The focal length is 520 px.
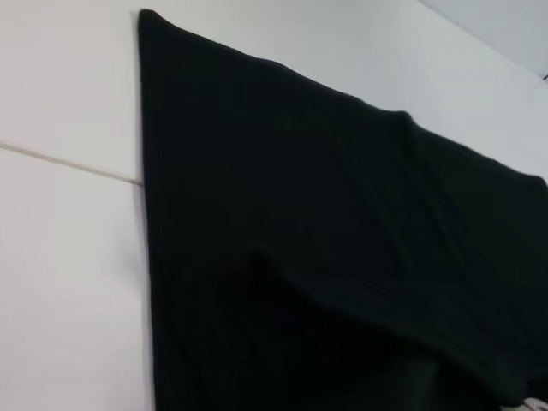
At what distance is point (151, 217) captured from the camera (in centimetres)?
28.0

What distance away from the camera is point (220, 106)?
0.374 metres

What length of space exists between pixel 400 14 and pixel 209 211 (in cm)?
55.3

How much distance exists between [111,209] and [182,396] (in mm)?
102

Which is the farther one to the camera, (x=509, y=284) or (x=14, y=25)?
(x=509, y=284)

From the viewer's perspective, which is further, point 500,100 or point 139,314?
point 500,100

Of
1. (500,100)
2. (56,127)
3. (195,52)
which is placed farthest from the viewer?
(500,100)

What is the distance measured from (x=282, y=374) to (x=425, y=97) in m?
0.434

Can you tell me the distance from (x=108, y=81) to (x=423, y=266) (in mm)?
257

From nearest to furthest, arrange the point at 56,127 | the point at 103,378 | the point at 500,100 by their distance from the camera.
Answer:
the point at 103,378
the point at 56,127
the point at 500,100

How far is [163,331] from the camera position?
0.243m

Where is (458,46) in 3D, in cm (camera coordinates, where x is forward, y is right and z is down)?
(79.3, 28.6, -24.3)

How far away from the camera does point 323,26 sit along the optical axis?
56.4cm

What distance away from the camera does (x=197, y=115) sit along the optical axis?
0.354 metres

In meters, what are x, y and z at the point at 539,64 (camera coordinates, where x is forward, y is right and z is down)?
(0.930, 0.478, -0.254)

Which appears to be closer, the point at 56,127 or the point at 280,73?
the point at 56,127

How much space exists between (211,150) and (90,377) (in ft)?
0.548

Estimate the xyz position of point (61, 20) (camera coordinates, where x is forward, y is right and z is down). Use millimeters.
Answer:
(341, -134, -121)

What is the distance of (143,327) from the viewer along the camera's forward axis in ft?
0.794

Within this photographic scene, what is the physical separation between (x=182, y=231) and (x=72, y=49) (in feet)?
0.471

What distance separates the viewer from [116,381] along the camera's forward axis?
22.1 centimetres

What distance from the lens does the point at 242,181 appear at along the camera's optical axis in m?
0.337

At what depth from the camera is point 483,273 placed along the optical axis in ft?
1.414
